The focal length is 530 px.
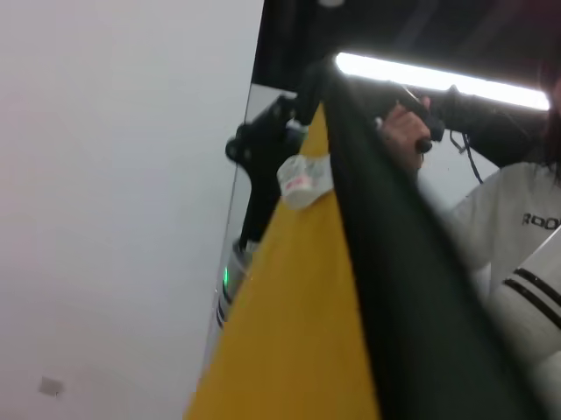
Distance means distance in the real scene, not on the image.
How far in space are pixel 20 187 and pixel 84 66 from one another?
195 mm

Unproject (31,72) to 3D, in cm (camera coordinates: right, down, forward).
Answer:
(-33.7, -19.5, 74.7)

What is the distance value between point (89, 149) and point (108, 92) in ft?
0.291

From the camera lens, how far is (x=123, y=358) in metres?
0.735

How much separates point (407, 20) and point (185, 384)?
119.20 inches

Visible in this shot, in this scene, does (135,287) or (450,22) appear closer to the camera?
(135,287)

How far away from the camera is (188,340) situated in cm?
76.9

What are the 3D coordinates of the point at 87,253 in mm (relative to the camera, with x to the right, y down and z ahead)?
(-258, 56, 738)

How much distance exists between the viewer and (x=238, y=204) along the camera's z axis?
32.76 inches

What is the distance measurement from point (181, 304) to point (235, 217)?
15.6 cm

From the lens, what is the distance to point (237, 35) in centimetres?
84.8

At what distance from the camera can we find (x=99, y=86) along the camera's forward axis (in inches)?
30.47

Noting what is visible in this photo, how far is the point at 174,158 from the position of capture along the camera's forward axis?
796 mm

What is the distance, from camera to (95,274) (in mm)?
738

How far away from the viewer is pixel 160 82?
2.630ft

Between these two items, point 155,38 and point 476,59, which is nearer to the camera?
point 155,38

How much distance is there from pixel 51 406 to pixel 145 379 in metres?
0.121

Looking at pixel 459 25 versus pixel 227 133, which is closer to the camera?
pixel 227 133

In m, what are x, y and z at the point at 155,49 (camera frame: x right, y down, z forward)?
(-0.178, -0.245, 0.805)

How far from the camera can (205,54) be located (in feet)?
2.716

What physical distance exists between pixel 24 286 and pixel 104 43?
14.25 inches
